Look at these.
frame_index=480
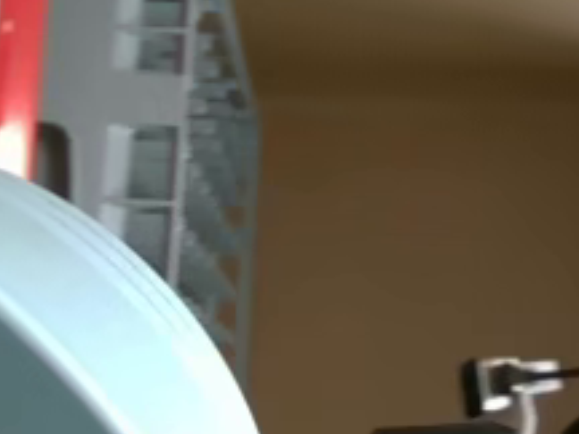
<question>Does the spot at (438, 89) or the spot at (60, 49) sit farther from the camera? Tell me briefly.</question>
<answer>That's the spot at (438, 89).</answer>
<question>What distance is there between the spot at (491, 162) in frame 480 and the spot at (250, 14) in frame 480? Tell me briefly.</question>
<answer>My estimate is 40.2 cm.</answer>
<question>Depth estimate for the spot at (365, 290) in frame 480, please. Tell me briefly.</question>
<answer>114.0 cm from the camera.</answer>
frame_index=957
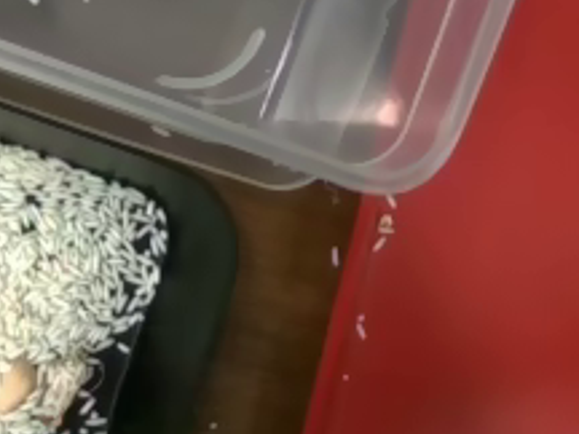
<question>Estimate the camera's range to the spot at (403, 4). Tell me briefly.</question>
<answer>Estimated at 29.7 cm.</answer>
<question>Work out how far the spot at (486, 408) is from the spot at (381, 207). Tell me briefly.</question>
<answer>~9.3 cm</answer>
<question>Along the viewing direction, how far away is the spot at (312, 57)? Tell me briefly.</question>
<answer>That's 29.0 cm.</answer>
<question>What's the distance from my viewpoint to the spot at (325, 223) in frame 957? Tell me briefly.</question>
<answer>Maybe 30.4 cm.</answer>
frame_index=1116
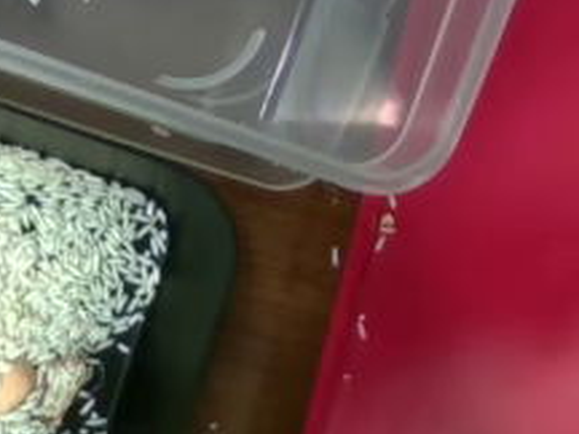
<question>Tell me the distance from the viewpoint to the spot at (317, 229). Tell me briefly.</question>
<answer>30.3 cm.</answer>
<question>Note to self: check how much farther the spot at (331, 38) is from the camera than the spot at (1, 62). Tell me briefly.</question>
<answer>Around 6.8 cm, I think.</answer>
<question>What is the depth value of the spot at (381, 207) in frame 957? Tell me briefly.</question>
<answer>Depth: 30.8 cm.</answer>
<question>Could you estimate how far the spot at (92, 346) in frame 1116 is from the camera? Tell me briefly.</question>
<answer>Somewhere near 27.4 cm.</answer>
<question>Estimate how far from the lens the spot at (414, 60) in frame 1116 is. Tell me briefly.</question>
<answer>Roughly 21.7 cm from the viewpoint.</answer>
